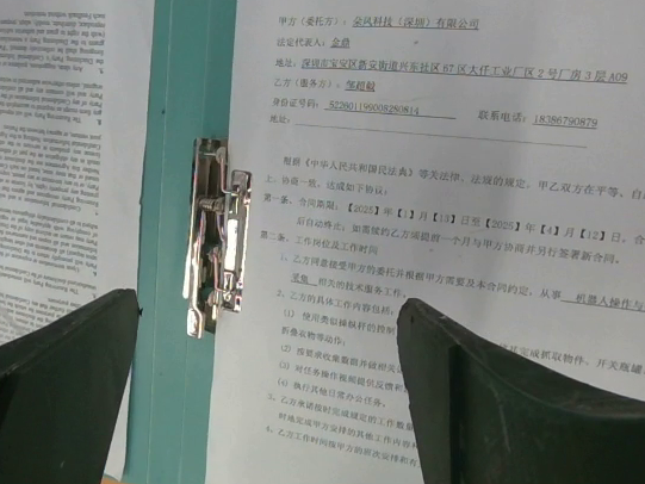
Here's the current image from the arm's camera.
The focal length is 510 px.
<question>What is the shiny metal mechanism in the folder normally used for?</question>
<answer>Holding papers in place</answer>
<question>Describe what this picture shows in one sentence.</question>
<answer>Printed pages lie on either side of the spine of an open teal folder with a metal clip, with two dark gripper fingers reaching in from the bottom.</answer>
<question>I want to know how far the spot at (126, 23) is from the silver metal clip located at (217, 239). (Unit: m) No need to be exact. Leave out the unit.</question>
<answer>0.12</answer>
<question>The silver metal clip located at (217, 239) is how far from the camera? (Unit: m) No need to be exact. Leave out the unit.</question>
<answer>0.26</answer>
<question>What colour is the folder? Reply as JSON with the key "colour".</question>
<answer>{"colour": "teal"}</answer>
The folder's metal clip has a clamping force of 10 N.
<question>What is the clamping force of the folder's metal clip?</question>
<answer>10 N</answer>
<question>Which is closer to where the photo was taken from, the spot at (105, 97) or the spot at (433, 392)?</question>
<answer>spot at (433, 392)</answer>
